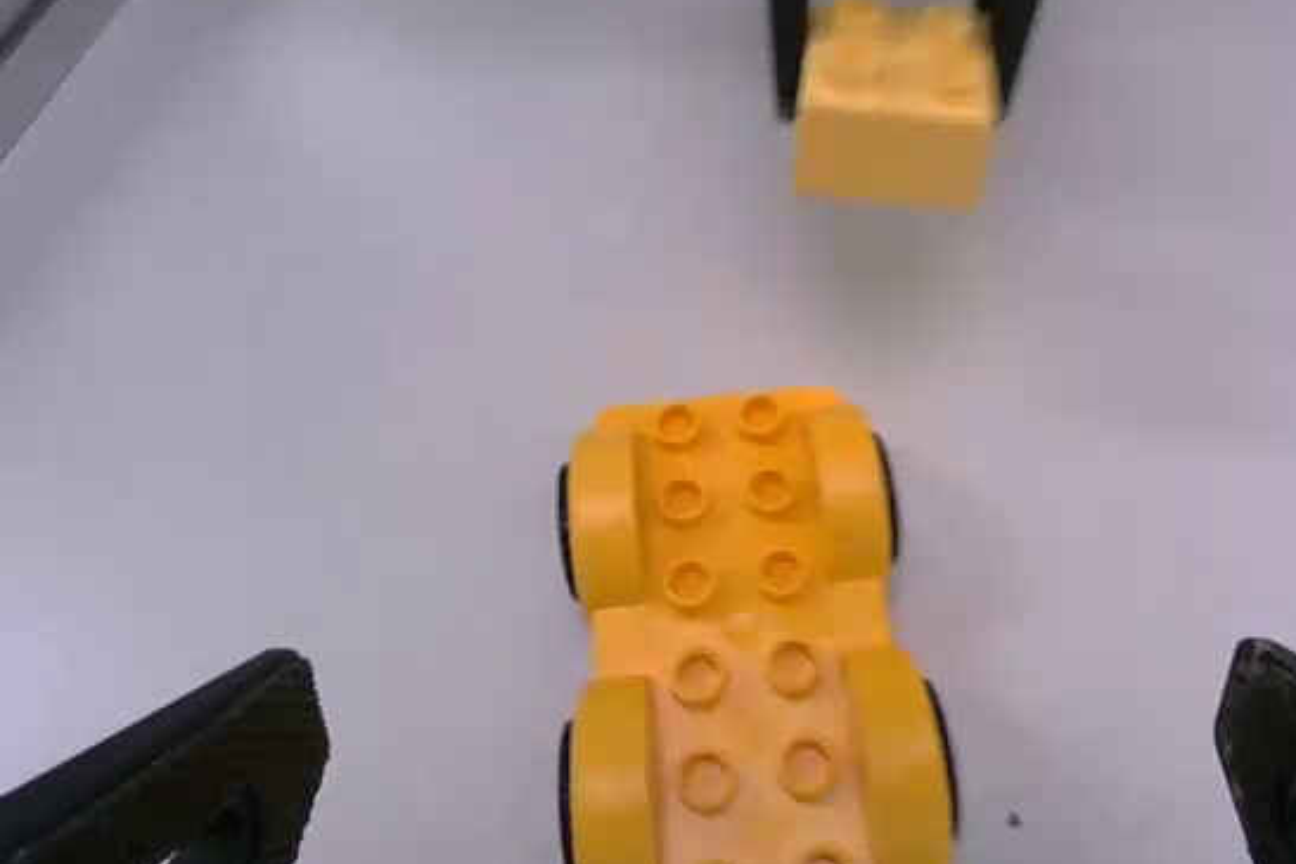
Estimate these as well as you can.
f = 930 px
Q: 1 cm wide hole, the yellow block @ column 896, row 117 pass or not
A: No.
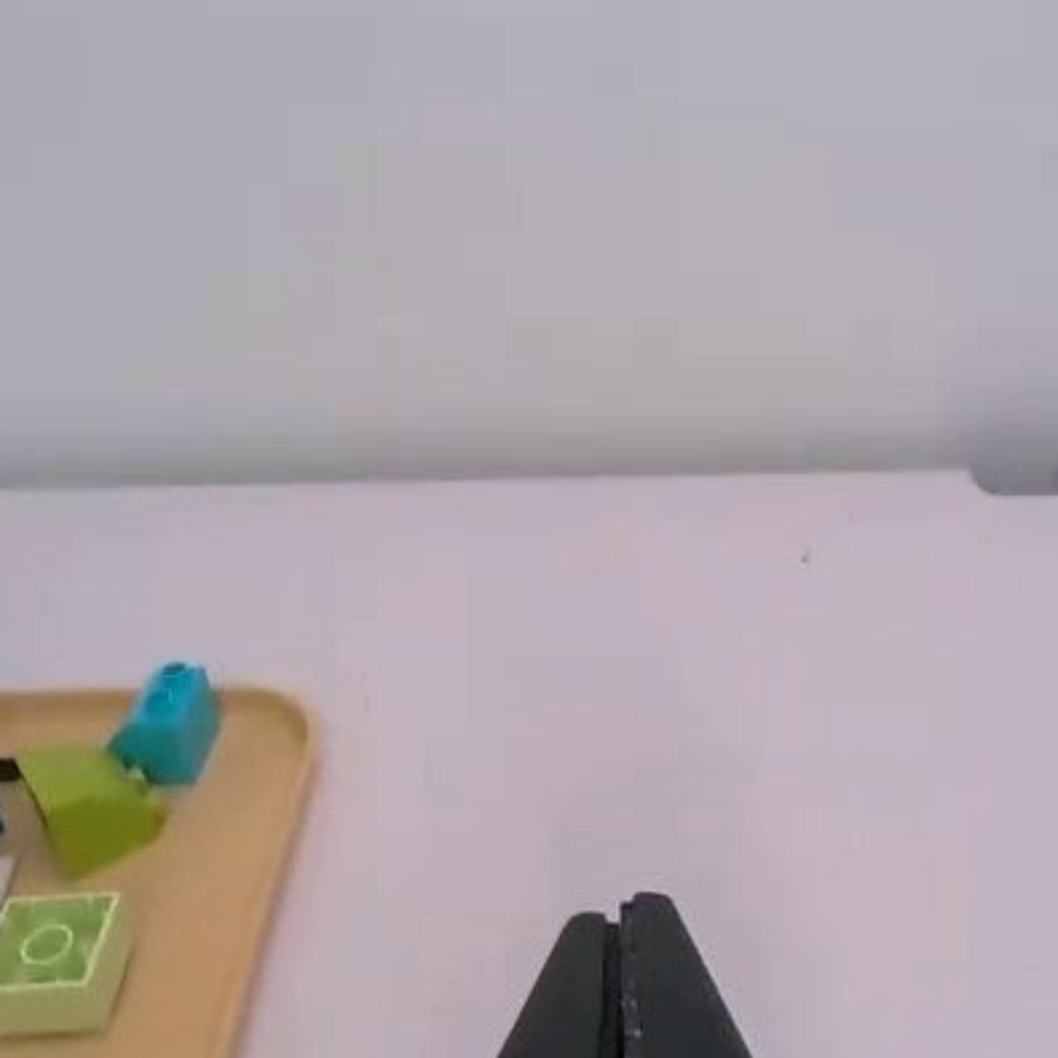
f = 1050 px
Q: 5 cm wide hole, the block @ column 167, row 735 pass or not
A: Yes.
